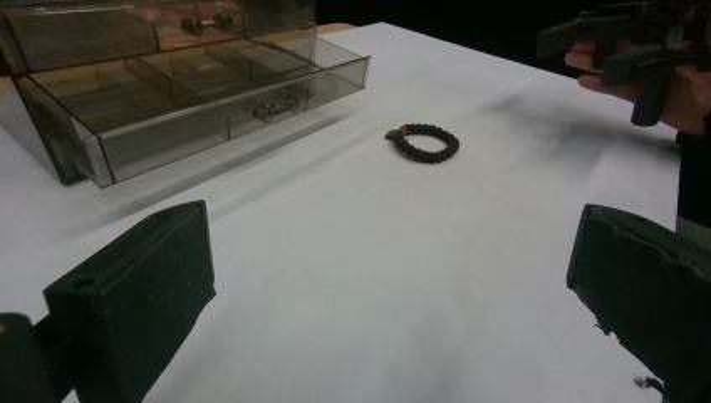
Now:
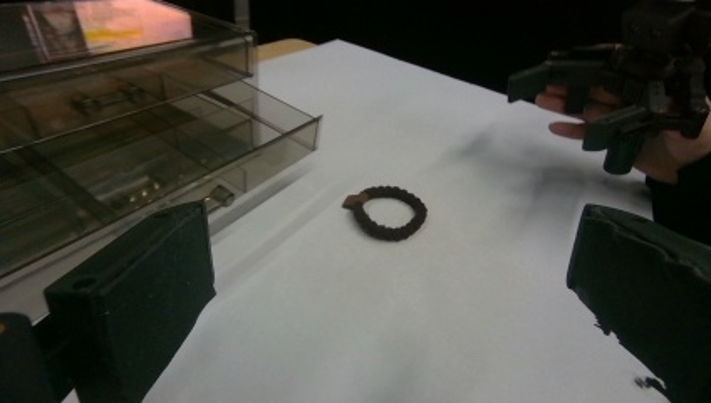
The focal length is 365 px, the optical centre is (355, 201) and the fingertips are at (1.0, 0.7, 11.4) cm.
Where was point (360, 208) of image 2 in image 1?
[401, 138]
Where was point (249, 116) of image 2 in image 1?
[306, 63]
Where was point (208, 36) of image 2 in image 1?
out of view
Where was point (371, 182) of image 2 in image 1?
[410, 121]
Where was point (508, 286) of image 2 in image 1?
[530, 202]
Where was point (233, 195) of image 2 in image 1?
[298, 104]
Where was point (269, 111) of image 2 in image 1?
[324, 55]
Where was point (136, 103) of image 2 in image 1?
[227, 30]
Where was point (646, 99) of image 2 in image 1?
[664, 39]
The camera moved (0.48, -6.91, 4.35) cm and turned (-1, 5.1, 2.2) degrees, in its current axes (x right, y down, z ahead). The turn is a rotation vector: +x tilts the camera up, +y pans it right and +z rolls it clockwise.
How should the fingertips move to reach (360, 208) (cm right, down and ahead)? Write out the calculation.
Same point in image 1: (401, 138)
Lens distortion: small
Corrected for the turn = (401, 138) rotated by (1, -5.1, -2.2) degrees = (366, 131)
Disparity in y = 131 − 208 = -77 px
Pixels from centre = 131 − 201 = -70 px
Depth = (focal length × move down − pixels from centre × move ahead) / disparity = (365 × (-6.91) − (-70) × 4.35) / (-77) = (-2522.15 − (-304.5)) / (-77) = -2217.65 / (-77) = 28.8 cm
Right of the camera = (x − centre x) × depth / focal length = (360 − 355) × 28.8 / 365 = 0.4 cm
Down from the camera = (y − centre y) × depth / focal length = (208 − 201) × 28.8 / 365 = 0.6 cm
Offset = (right, down, depth) − fingertips = (0.4, 0.6, 28.8) − (1.0, 0.7, 11.4) = (-0.6, -0.1, 17.4) cm
Would the fingertips close on that exact spot? no
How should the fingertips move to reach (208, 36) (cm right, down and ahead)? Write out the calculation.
Same point in image 1: out of view, so can't triangulate
Estimated depth ≈ 24.8 cm
Right of the camera ≈ -10.1 cm
Down from the camera ≈ -11.4 cm
Offset = (right, down, depth) − fingertips = (-10.1, -11.4, 24.8) − (1.0, 0.7, 11.4) = (-11.1, -12.1, 13.4) cm
Would the fingertips close on that exact spot? no
